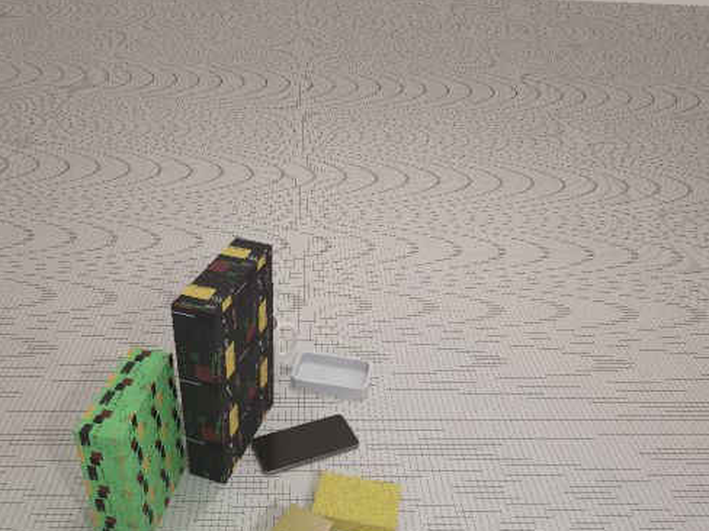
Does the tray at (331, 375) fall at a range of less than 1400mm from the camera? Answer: yes
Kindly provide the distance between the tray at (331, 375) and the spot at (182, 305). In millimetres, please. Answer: 424mm
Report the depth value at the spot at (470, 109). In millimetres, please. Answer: 2537mm
